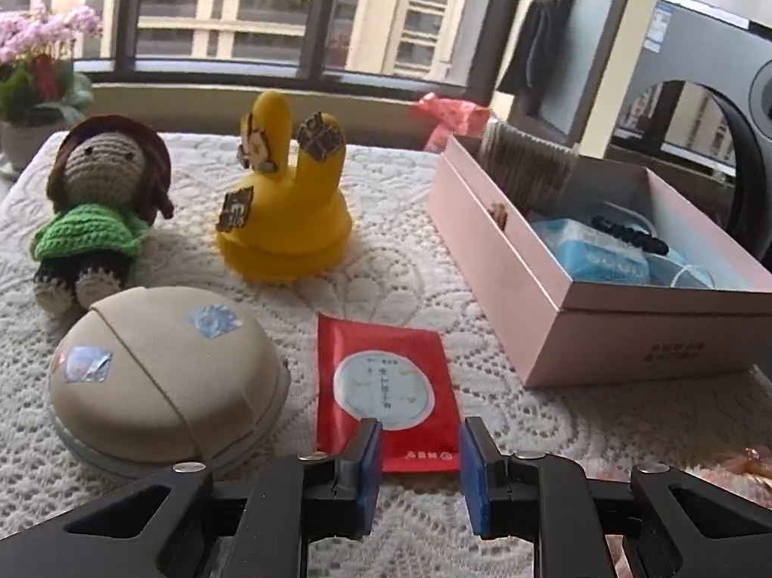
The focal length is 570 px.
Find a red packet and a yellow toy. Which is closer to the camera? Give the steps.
Red packet: at (385, 373), depth ≈ 27.7 cm
Yellow toy: at (285, 224), depth ≈ 32.3 cm
Comparison: 27.7 < 32.3
Closer to the camera: red packet
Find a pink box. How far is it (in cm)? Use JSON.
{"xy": [565, 332], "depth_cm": 27.6}
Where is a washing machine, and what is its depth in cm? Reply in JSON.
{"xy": [749, 65], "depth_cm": 99.1}
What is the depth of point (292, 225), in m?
0.33
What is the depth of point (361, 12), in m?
1.85
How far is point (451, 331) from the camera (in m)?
0.32
